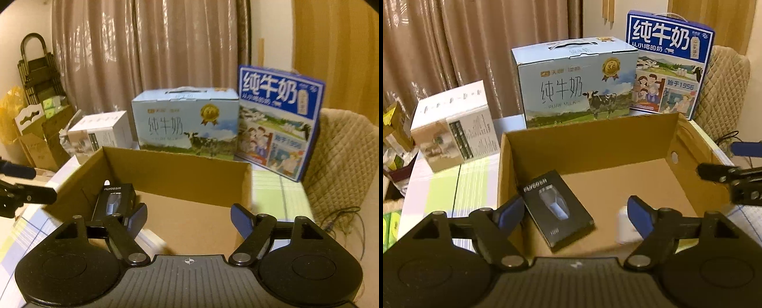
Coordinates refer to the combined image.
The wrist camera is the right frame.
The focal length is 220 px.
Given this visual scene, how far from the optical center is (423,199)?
1.261 ft

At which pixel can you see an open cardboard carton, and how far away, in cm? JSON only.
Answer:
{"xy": [591, 142], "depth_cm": 38.7}

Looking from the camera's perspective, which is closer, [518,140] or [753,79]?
[518,140]

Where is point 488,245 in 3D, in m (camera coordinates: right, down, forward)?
(-0.030, 0.033, 0.069)

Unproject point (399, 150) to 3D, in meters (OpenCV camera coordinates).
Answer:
(-0.781, -0.008, 0.747)

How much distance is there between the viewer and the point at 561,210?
1.089 feet

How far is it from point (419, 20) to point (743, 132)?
186.0 centimetres

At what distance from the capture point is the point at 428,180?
0.421m

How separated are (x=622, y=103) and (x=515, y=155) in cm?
30.2

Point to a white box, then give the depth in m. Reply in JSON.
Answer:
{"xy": [457, 125], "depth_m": 0.393}

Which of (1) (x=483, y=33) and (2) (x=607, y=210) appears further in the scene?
(1) (x=483, y=33)

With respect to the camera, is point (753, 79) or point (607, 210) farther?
point (753, 79)

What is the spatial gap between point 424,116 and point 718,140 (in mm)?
1074

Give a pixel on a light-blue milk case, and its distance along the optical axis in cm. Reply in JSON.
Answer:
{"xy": [576, 84], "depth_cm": 44.2}

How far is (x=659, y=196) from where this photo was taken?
39.8 centimetres

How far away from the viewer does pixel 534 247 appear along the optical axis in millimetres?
329

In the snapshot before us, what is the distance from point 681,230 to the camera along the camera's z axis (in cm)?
8.1

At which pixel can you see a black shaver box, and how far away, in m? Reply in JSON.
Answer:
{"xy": [557, 209], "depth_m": 0.333}

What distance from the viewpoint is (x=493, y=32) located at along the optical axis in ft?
3.559

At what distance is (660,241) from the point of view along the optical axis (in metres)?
0.070

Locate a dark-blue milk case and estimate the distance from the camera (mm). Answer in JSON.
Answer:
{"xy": [669, 64], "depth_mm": 479}

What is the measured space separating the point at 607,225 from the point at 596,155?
0.134 metres
